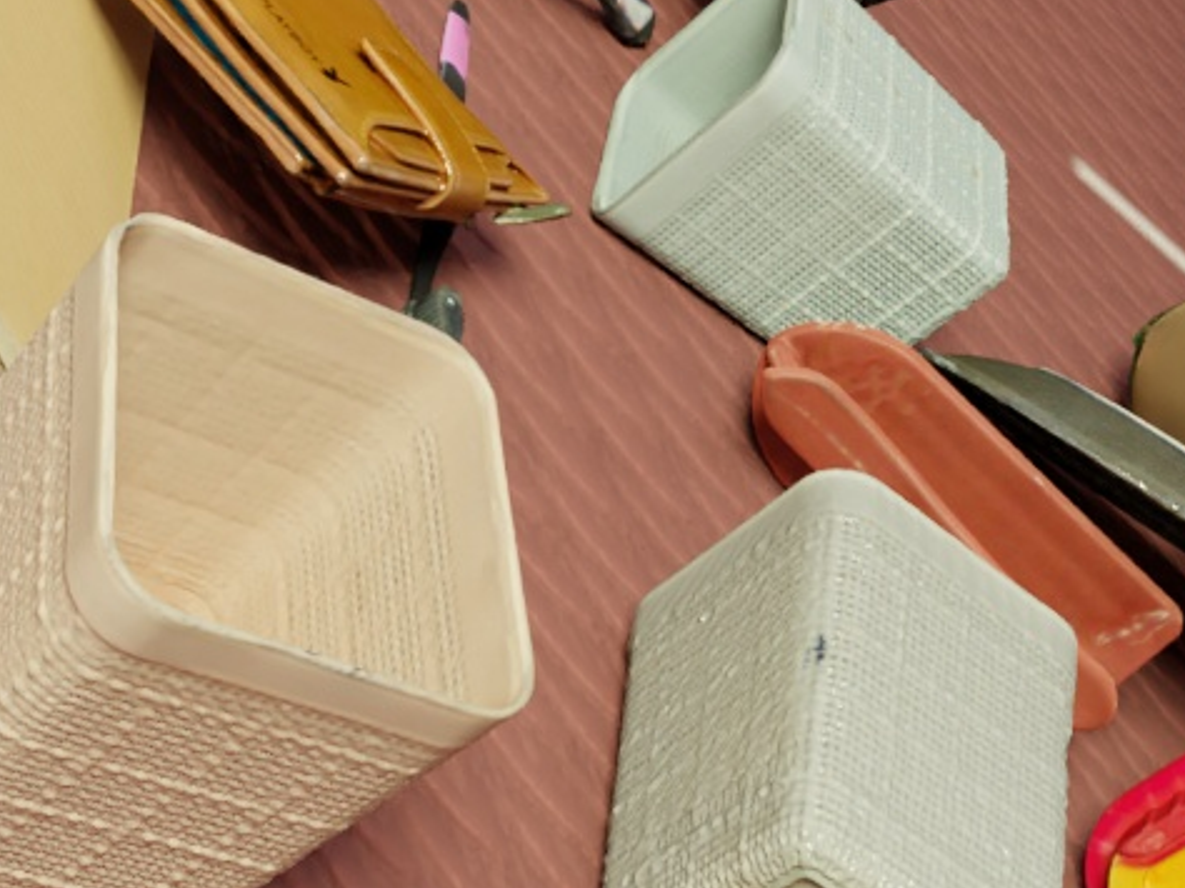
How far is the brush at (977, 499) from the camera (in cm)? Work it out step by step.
Edge pixels: (763, 347), (1146, 665)
Real span across the view ≈ 15.1 cm
Apparent span = √((1146 − 763)² + (665 − 347)²) = 498 px
Focal length ≈ 2290 px
Depth = focal length × real span ÷ apparent span = 2290 × 15.1 ÷ 498 = 69.4 cm
